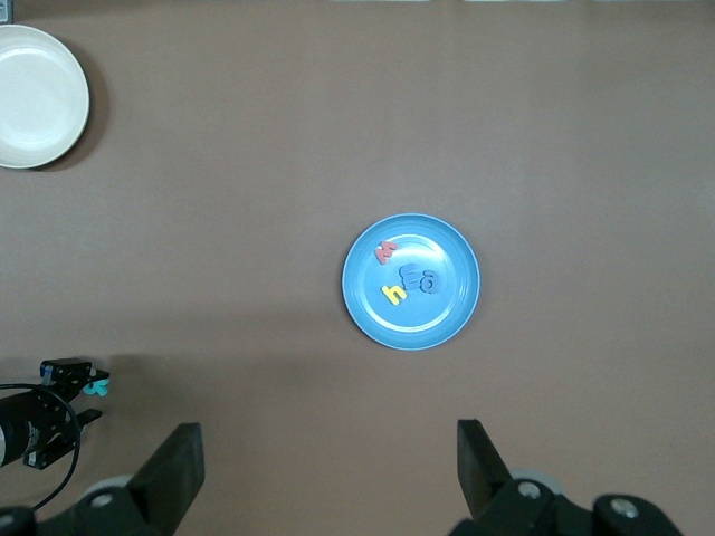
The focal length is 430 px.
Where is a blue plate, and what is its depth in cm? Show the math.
Pixel: (410, 273)
Endpoints: (343, 291), (479, 272)
Size in pixels = √((479 - 343)² + (291 - 272)²) = 137 px
Actual size ≈ 19.8 cm
Depth = focal length × actual size / size in pixels = 430 × 19.8 / 137 = 62.1 cm
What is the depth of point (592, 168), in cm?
64.1
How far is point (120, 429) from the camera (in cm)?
64.8
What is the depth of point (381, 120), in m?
0.636
